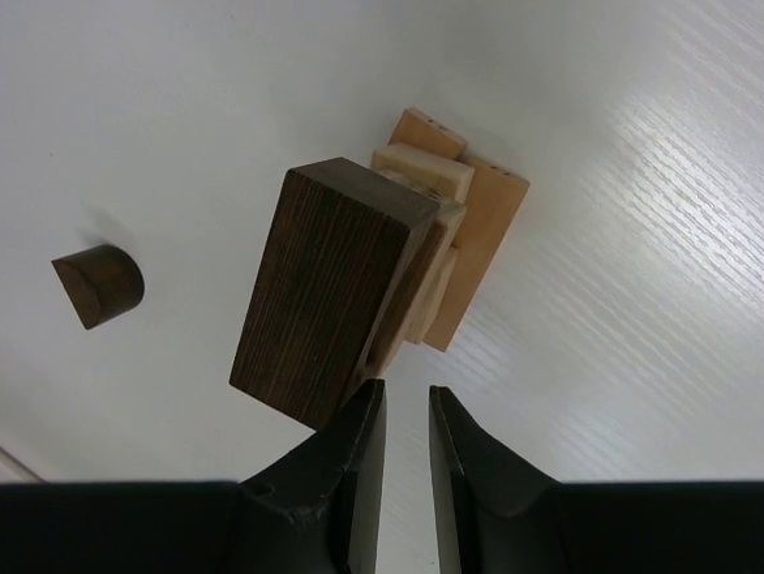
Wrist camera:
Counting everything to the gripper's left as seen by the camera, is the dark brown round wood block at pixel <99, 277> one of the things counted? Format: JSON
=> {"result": "yes"}
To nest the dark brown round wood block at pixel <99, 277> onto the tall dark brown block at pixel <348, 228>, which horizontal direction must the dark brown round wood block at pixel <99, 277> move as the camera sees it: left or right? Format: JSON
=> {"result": "right"}
